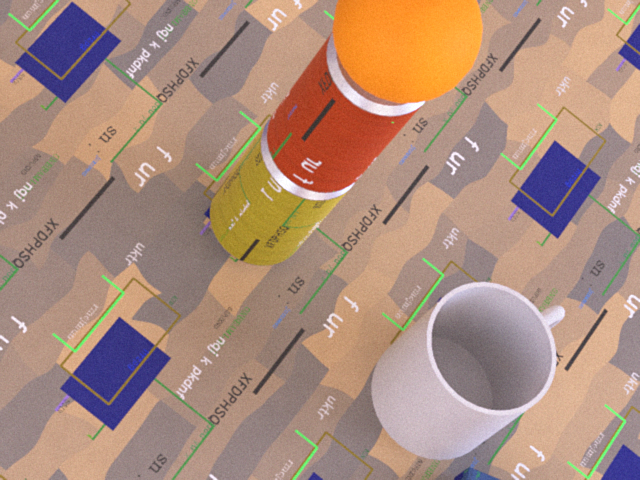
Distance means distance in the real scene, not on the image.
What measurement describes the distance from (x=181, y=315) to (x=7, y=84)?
19.1 centimetres

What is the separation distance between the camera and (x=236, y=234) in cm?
138.9

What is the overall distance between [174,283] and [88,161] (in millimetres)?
99

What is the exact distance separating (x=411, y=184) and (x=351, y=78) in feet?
0.927

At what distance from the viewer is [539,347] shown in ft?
4.491

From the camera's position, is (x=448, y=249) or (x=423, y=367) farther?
(x=448, y=249)

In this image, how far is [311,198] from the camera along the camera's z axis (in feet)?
4.316

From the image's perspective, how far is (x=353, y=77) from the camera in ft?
3.867

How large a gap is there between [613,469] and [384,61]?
421 mm

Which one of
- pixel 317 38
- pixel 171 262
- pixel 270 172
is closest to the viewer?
pixel 270 172

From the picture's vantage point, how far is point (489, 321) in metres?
1.399

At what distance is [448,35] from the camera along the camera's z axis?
1.153 meters

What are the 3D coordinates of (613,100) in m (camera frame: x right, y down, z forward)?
(0.213, -0.101, 1.563)

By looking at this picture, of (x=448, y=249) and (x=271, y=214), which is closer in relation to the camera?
(x=271, y=214)

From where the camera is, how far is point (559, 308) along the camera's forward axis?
138.5 cm

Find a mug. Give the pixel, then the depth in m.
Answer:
(474,360), 1.442 m

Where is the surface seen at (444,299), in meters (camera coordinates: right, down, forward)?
(0.078, 0.037, 1.342)

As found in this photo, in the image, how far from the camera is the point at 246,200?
1355 mm
